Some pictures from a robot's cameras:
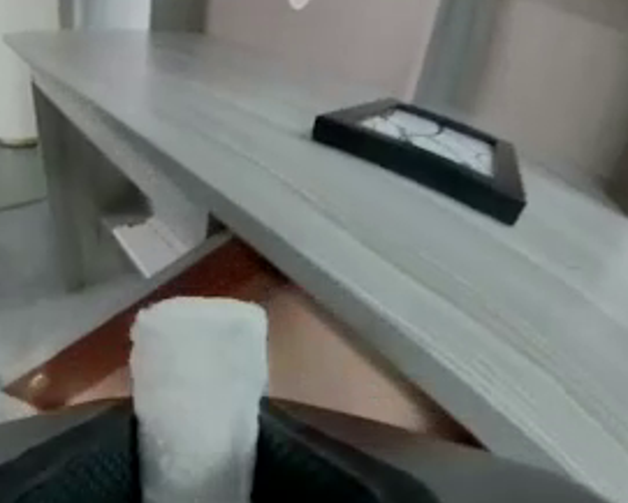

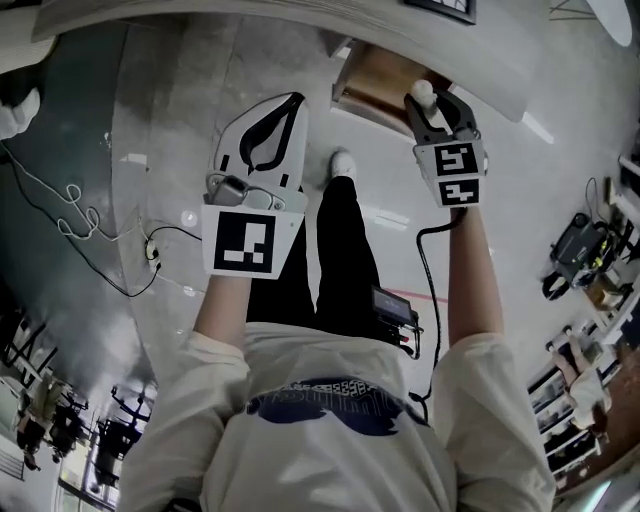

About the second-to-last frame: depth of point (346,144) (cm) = 19.4
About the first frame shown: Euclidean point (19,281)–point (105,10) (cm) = 106.9
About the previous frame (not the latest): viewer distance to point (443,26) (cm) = 35.9
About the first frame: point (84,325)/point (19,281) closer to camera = point (84,325)
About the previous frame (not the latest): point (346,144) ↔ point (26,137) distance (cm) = 126.8
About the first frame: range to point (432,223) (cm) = 15.3
